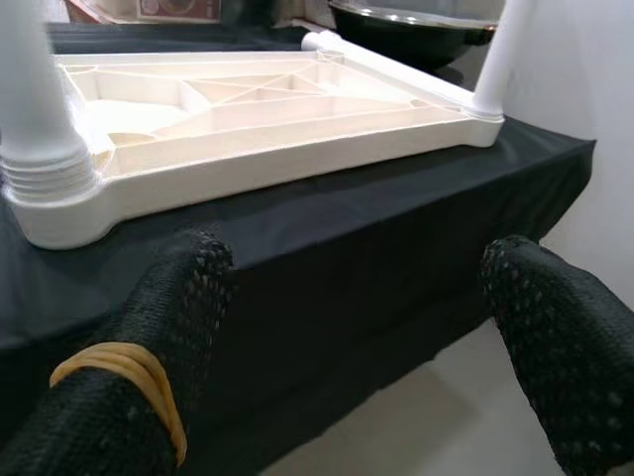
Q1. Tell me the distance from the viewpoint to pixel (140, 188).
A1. Roughly 10 inches.

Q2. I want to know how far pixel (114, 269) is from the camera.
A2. Roughly 8 inches.

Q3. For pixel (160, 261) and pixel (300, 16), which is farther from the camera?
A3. Pixel (300, 16).

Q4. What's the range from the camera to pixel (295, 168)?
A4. Roughly 12 inches.

